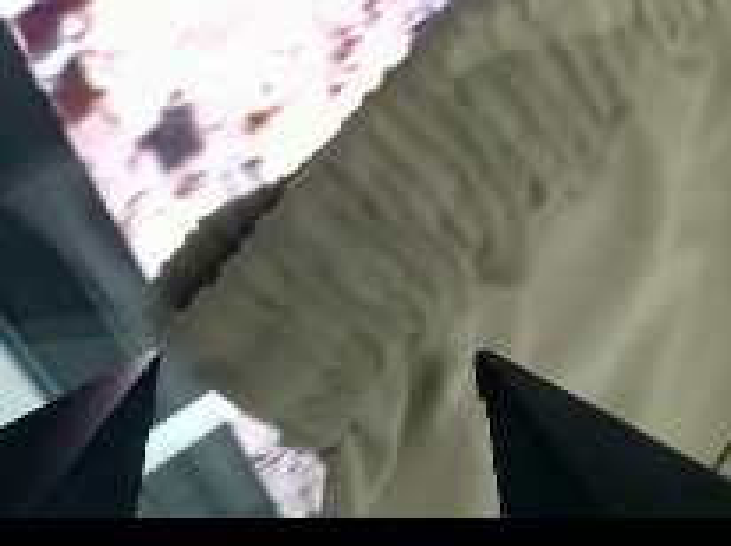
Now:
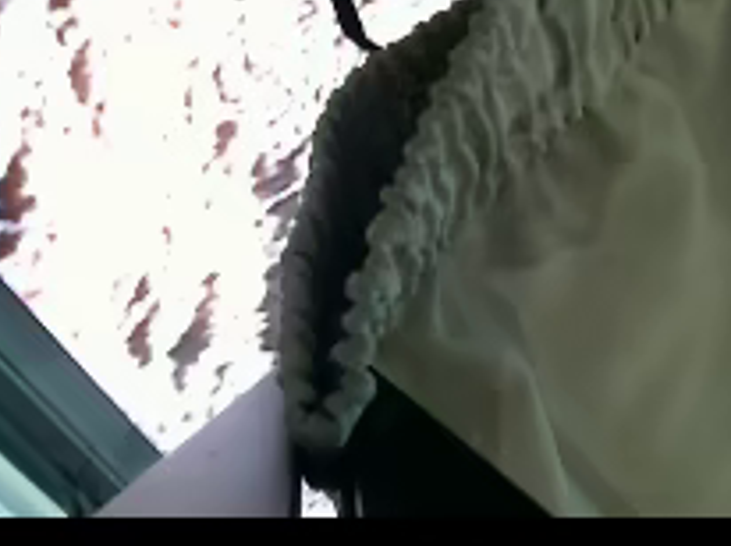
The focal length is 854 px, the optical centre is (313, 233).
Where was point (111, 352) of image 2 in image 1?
[111, 158]
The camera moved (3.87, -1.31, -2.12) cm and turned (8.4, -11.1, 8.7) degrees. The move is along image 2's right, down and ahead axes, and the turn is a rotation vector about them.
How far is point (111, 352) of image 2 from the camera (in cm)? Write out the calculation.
Match in image 1: (111, 158)
Lens distortion: small
Without the rotation = (111, 158) rotated by (-8.4, 11.1, -8.7) degrees = (280, 302)
Disparity in x = 280 - 111 = 169 px
Pixels from centre = 280 - 313 = -33 px
Depth = (focal length * move right - pixels from centre * move ahead) / disparity = (854 * 3.87 - (-33) * (-2.12)) / 169 = (3304.98 - 69.96) / 169 = 3235.02 / 169 = 19.1 cm
